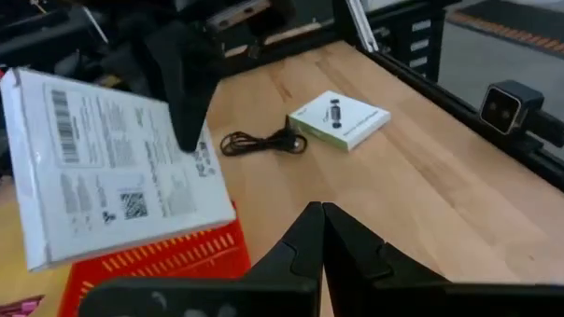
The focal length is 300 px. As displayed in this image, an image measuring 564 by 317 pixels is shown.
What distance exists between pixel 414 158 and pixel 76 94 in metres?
0.324

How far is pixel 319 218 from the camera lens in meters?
0.087

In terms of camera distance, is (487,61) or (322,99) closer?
(322,99)

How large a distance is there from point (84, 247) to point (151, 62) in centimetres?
13.8

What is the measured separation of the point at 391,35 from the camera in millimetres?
700

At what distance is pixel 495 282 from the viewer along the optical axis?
0.225 metres

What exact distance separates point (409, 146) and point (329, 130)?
0.332 feet

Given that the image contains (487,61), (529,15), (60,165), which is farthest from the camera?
(529,15)

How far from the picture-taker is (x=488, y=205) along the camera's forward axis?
278 mm

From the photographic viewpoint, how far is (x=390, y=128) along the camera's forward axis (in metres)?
0.400

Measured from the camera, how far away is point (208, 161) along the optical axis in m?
0.205

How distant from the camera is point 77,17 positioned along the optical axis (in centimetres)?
86.8

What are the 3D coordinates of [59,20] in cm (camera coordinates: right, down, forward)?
(-65.1, -40.3, 88.7)

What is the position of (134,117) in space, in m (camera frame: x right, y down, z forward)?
(-0.083, -0.023, 0.170)

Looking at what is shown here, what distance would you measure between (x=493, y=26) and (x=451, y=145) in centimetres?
285.6

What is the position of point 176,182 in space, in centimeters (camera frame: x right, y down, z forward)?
(-6.1, 1.4, 17.5)

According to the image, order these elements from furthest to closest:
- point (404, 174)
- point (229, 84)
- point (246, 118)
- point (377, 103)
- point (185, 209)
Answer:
1. point (229, 84)
2. point (246, 118)
3. point (377, 103)
4. point (404, 174)
5. point (185, 209)

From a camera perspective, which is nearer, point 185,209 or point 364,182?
point 185,209

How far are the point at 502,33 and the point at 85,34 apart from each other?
2.822 meters

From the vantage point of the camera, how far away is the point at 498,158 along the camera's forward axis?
31.9cm

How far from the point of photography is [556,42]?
2.077 m

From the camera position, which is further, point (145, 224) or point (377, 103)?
point (377, 103)

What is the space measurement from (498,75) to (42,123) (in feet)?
7.816
